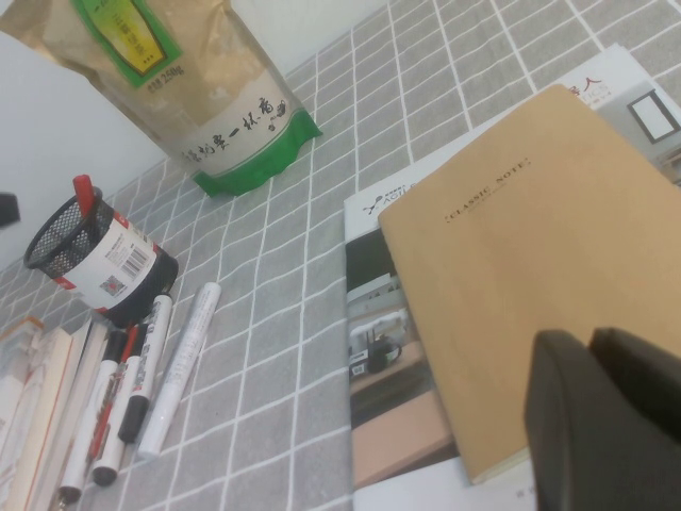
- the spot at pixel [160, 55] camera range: 51.8cm
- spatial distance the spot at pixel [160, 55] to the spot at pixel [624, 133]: 35.2cm
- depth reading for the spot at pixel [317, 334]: 42.2cm
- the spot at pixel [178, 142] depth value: 58.4cm
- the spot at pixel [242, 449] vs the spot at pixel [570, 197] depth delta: 6.8cm
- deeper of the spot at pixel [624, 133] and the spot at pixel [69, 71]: the spot at pixel [69, 71]
